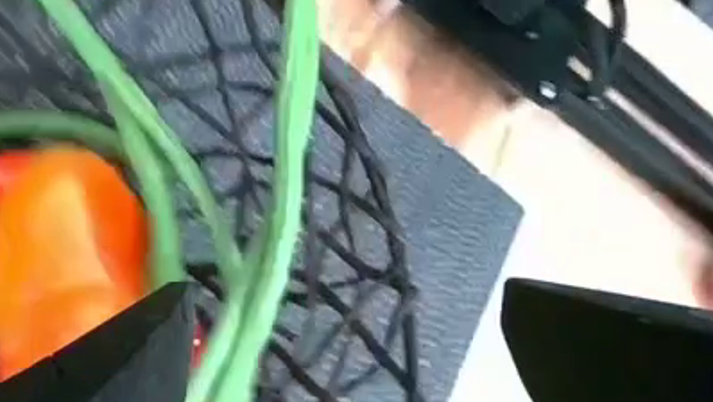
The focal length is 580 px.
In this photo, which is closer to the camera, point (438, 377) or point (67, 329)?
point (67, 329)

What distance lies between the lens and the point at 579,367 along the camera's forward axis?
8.4cm

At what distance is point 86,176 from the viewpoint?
0.177m

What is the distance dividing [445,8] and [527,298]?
0.868 ft

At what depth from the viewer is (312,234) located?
27.8 cm

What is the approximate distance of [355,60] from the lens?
321 mm

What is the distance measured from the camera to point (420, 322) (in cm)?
29.4

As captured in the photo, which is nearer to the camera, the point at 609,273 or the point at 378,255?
the point at 378,255

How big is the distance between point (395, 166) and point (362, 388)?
0.378 feet

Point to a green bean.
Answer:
(249,275)

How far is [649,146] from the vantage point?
0.404 meters

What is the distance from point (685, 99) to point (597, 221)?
127 millimetres

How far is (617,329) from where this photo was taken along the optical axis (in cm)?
8.1

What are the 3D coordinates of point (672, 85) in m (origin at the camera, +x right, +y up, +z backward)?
(0.218, 0.081, -0.427)

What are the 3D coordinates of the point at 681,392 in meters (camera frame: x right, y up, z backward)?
(0.036, -0.021, -0.068)

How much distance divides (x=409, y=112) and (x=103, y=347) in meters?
0.270

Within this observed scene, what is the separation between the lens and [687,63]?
0.461 meters
